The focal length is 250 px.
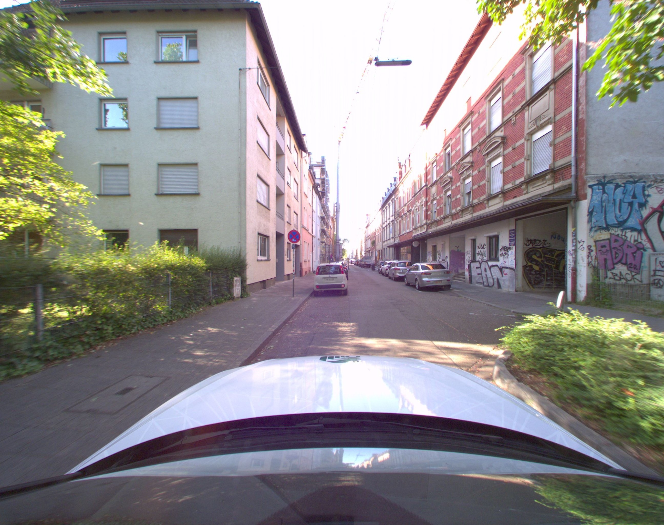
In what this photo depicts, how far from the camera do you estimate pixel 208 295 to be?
7.83 m

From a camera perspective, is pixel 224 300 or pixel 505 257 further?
pixel 505 257

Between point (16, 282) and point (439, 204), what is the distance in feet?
71.9

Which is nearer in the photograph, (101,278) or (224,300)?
(101,278)

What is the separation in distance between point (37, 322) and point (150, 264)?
2233 mm

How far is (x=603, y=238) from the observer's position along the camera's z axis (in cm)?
808

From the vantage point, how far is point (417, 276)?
13397 millimetres

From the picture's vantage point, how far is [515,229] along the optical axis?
11.4 metres

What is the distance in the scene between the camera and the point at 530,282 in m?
11.3

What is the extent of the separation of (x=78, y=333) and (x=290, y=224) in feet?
51.4

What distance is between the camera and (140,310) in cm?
528

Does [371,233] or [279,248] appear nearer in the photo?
[279,248]

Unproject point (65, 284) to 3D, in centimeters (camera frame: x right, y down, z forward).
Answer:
(-405, 35, 371)

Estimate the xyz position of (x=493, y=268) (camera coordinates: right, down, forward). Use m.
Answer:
(8.26, 0.39, 13.12)

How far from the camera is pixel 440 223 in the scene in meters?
20.4

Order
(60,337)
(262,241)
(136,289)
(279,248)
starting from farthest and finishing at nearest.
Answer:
(279,248), (262,241), (136,289), (60,337)

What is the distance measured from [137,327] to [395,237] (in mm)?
35380

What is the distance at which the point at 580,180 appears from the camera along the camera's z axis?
8.32 m

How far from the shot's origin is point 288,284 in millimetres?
15540

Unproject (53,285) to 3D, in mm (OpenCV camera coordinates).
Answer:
(-4125, 349, 3624)

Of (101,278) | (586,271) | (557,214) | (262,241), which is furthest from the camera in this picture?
(262,241)

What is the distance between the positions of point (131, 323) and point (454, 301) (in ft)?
33.0

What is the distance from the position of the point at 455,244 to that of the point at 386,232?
28.5 metres
